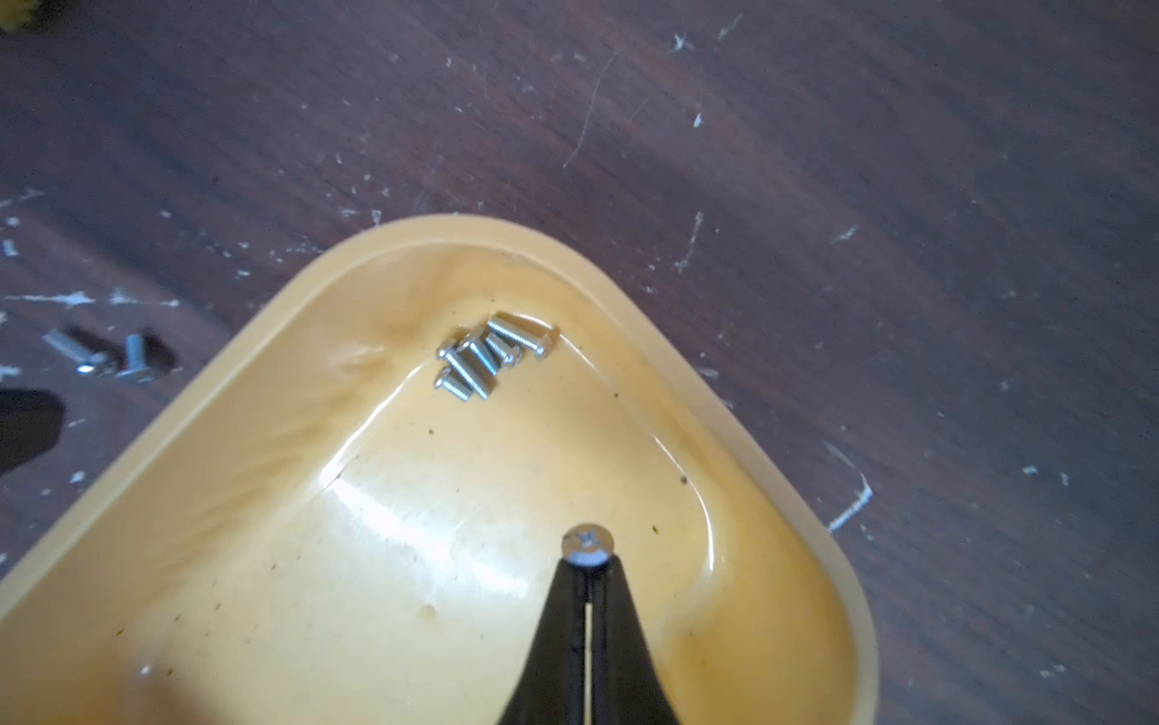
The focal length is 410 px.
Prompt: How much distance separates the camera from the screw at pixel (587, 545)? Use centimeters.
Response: About 9.3 centimeters

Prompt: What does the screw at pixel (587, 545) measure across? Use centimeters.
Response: About 1.2 centimeters

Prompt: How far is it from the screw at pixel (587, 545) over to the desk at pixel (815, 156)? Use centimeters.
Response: About 14.7 centimeters

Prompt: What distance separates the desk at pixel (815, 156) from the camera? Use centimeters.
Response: About 14.7 centimeters

